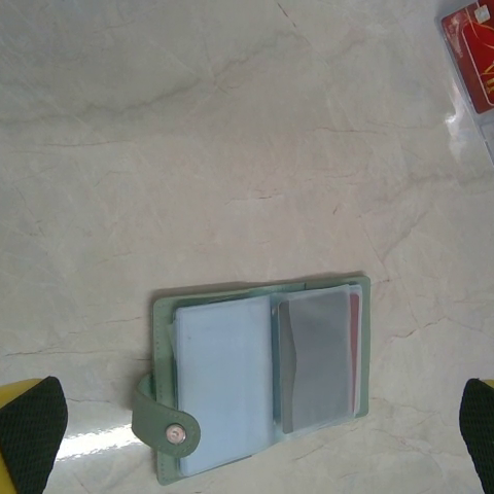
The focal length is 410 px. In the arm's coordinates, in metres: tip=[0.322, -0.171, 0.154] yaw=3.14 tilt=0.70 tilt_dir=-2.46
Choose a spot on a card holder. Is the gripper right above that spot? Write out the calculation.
Card holder: at (156, 412)
Spot straight below the gripper: (117, 310)
Error right in the image: about 0.011 m
Error up in the image: about -0.047 m
Image right, in the arm's axes = (cos(yaw), sin(yaw)) = (cos(3.14), sin(3.14)) = (-1.000, 0.002)
Image up, in the arm's axes = (-sin(yaw), cos(yaw)) = (-0.002, -1.000)
Move = error right * image right + error up * image up = 0.011 * (-1.000, 0.002) + (-0.047) * (-0.002, -1.000) = (-0.011, 0.047) m
Goal = tip + move = (0.322, -0.171) + (-0.011, 0.047) = (0.311, -0.124) m
Length of the move = sqrt((-0.011)^2 + 0.047^2) = 0.048 m
Lined up (within 0.02 m)? 0.048 >= 0.02, so no
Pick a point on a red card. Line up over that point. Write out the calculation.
Red card: at (490, 35)
Spot straight below the gripper: (117, 310)
Error right in the image: about 0.275 m
Error up in the image: about 0.190 m
Image right, in the arm's axes = (cos(yaw), sin(yaw)) = (cos(3.14), sin(3.14)) = (-1.000, 0.002)
Image up, in the arm's axes = (-sin(yaw), cos(yaw)) = (-0.002, -1.000)
Move = error right * image right + error up * image up = 0.275 * (-1.000, 0.002) + 0.190 * (-0.002, -1.000) = (-0.275, -0.189) m
Goal = tip + move = (0.322, -0.171) + (-0.275, -0.189) = (0.047, -0.360) m
Length of the move = sqrt((-0.275)^2 + (-0.189)^2) = 0.334 m
Already lined up (within 0.02 m)? 0.334 >= 0.02, so no
